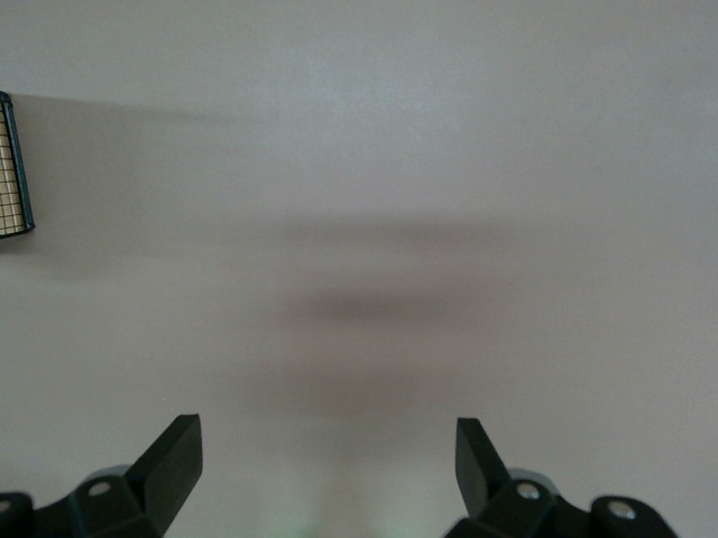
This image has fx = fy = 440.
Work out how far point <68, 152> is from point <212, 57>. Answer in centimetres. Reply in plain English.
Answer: Going straight from point <68, 152> to point <212, 57> covers 20.3 centimetres.
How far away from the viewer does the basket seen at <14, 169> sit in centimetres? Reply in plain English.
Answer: From the viewpoint of this photo, the basket seen at <14, 169> is 49.5 centimetres away.
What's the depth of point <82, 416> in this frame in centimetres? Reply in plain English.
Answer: From the lens, point <82, 416> is about 58.3 centimetres away.
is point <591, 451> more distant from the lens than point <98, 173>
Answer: yes
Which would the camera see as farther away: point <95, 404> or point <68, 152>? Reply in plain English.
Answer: Between point <95, 404> and point <68, 152>, the object deeper in the scene is point <95, 404>.
